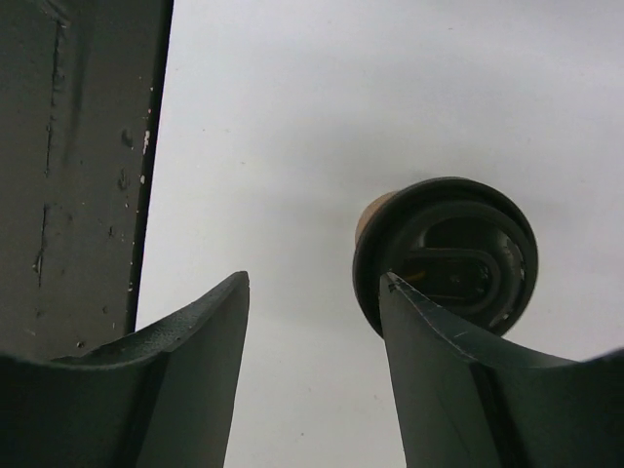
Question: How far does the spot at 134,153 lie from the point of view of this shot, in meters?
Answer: ~0.248 meters

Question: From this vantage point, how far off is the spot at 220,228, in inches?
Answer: ~10.3 inches

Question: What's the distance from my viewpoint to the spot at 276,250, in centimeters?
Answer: ~26.7 centimeters

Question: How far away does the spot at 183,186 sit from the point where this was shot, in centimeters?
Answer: ~25.5 centimeters

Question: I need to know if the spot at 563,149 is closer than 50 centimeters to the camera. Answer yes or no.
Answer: Yes

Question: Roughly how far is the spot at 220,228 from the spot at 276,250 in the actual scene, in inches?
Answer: ~1.6 inches

